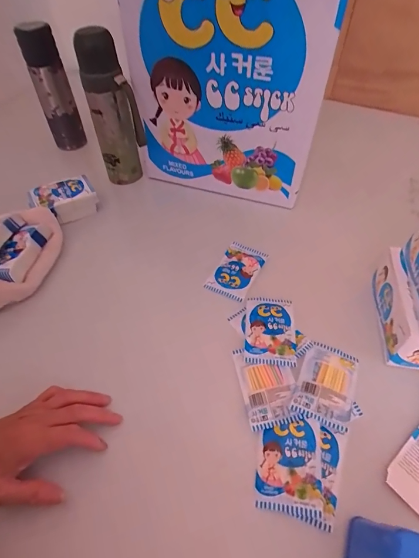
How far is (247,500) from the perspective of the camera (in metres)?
0.340

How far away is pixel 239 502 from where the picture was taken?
34.1cm

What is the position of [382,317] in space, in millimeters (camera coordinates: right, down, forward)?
(227, 51, 442)

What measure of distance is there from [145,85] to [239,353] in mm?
417

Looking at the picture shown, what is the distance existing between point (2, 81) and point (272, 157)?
1.638 feet

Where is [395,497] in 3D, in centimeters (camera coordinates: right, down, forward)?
(18.5, 21.7, 33.6)

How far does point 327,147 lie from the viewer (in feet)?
2.038

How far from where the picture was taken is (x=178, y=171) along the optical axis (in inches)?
24.89

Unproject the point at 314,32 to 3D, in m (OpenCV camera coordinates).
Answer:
(0.128, -0.301, 0.412)

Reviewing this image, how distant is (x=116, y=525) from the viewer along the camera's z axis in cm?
33.8

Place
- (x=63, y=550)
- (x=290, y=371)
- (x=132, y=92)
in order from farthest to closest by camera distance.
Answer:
1. (x=132, y=92)
2. (x=290, y=371)
3. (x=63, y=550)

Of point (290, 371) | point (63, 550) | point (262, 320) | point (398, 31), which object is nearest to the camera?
point (63, 550)

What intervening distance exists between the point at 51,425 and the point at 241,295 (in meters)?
0.284

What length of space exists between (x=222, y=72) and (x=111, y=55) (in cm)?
16.3

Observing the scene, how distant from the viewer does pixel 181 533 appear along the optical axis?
1.103 feet

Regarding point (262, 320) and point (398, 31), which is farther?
point (398, 31)

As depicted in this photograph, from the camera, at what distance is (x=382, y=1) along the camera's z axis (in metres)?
0.725

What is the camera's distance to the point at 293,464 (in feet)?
1.140

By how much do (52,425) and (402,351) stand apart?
0.396m

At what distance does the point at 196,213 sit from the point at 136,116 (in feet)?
0.695

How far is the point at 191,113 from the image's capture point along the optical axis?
1.744 ft

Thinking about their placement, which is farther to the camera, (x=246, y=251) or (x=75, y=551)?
(x=246, y=251)

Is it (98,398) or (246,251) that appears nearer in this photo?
(98,398)
